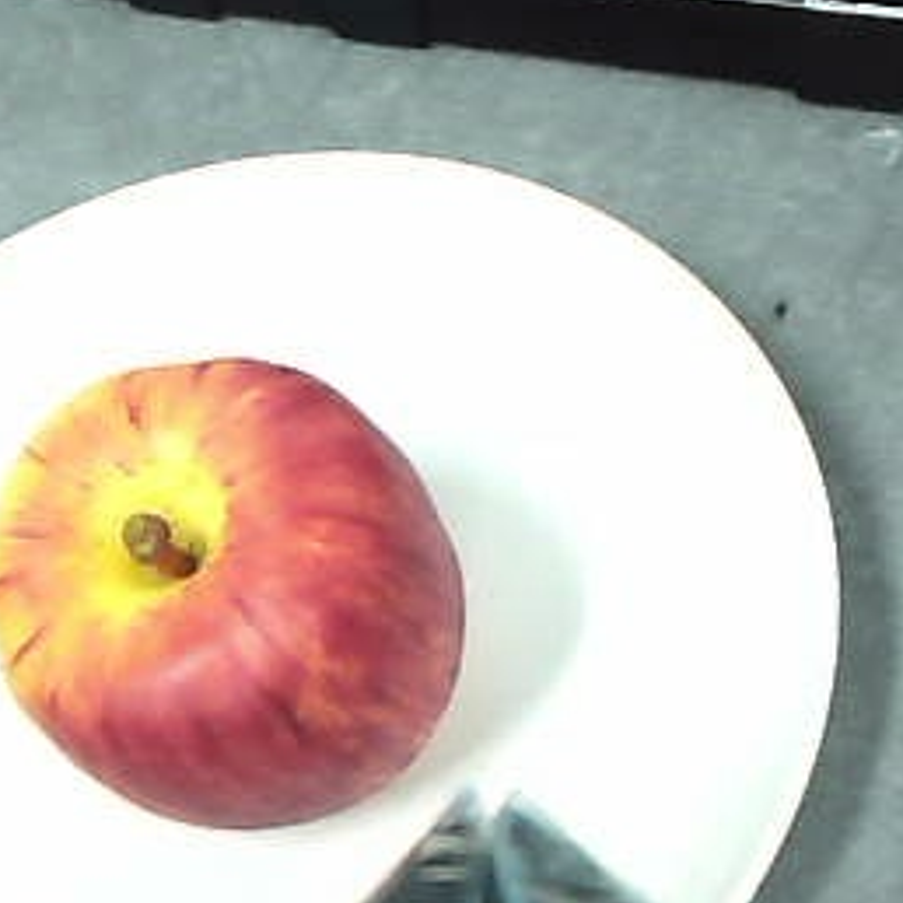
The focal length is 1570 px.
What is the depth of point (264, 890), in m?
0.262
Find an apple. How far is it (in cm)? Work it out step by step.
Pixel: (222, 586)
Edges: (225, 362), (225, 824)
Size in the image = 824 - 362 = 462 px
True size ≈ 6.8 cm
Depth = focal length * true size / size in the image = 1570 * 6.8 / 462 = 23.1 cm
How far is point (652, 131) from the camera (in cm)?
34.1
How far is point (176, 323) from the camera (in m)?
0.322
